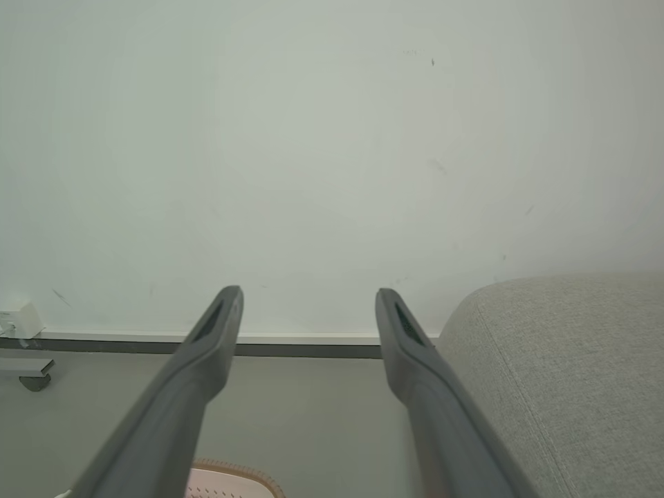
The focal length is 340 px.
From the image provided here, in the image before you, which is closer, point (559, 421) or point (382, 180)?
point (559, 421)

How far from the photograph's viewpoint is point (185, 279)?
0.74m

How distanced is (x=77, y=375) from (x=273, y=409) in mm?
535

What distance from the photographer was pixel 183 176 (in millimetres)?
642

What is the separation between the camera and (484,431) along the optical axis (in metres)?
0.06

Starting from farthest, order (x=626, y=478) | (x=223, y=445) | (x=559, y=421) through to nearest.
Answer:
(x=223, y=445), (x=559, y=421), (x=626, y=478)

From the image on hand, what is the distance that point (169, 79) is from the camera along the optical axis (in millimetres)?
574

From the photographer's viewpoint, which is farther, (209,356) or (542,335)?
(542,335)

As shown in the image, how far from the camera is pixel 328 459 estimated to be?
56.1cm

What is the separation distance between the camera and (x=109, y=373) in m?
0.78

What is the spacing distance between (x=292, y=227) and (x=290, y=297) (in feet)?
0.53

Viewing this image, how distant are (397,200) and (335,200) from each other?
11.3 centimetres

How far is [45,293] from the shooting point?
2.594 feet

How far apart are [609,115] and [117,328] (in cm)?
110.1

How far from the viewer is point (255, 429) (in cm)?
62.3

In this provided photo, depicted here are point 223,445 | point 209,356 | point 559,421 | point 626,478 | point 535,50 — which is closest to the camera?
point 209,356

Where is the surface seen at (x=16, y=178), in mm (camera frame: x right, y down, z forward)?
(-674, -153, 670)

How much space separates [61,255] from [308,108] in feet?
2.17

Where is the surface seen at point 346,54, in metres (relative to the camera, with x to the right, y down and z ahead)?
(0.020, -0.299, 0.541)

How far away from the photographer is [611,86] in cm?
52.4

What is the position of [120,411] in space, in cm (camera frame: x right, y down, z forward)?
(-46.2, 35.2, 66.8)

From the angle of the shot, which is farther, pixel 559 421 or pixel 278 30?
pixel 278 30

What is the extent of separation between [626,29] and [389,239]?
0.46 meters
